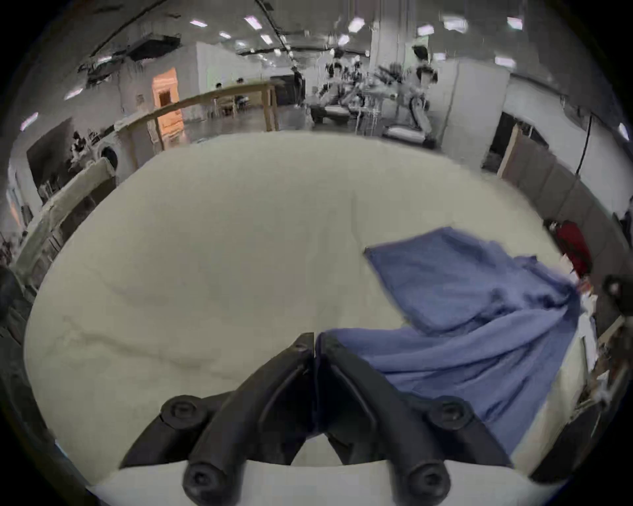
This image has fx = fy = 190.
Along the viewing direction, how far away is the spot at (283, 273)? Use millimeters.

215 millimetres.

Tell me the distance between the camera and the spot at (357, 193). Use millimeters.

351 millimetres.

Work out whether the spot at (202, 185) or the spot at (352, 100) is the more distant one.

The spot at (352, 100).

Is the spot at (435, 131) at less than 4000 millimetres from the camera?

Yes.

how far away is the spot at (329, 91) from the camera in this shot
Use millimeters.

2508 millimetres.

